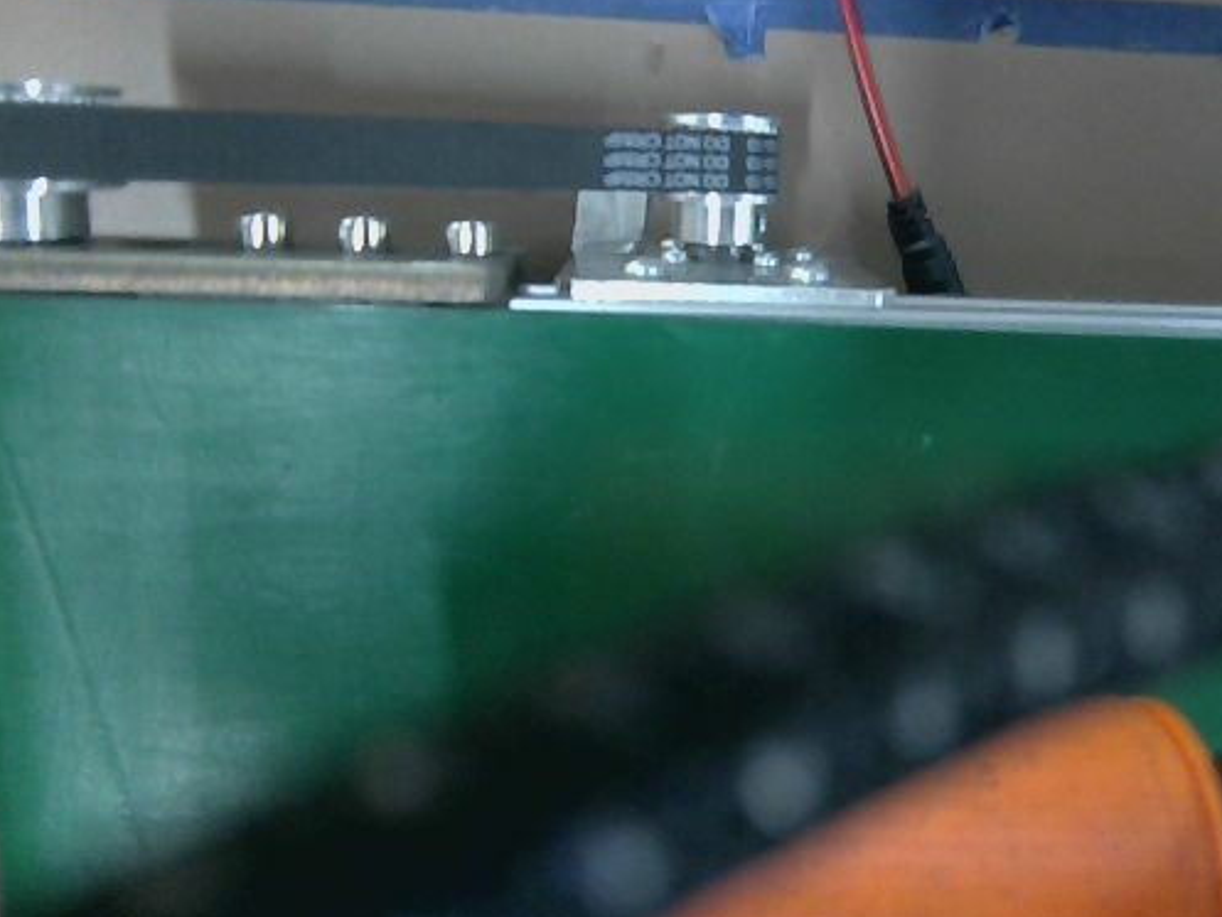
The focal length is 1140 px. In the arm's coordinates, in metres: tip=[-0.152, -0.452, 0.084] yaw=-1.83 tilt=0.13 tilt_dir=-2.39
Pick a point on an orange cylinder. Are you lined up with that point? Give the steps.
Orange cylinder: pixel (1070, 844)
Where the gripper would land: (862, 792)
Error right in the picture ≈ 0.019 m
Error up in the picture ≈ 0.009 m, ignoring height (the point only appears below the landing spot because of the viewpoint)
Picture right, in the arm's axes = (cos(yaw), sin(yaw)) = (cos(-1.83), sin(-1.83)) = (-0.256, -0.967)
Picture up, in the arm's axes = (-sin(yaw), cos(yaw)) = (0.967, -0.256)
Move = error right · picture right + error up · picture up = 0.019 · (-0.256, -0.967) + 0.009 · (0.967, -0.256) = (0.004, -0.021) m
Target = tip + move = (-0.152, -0.452) + (0.004, -0.021) = (-0.148, -0.473) m
Length of the move = √(0.004² + (-0.021)²) = 0.021 m
Lined up (within 0.02 m)? 0.021 ≥ 0.02, so no
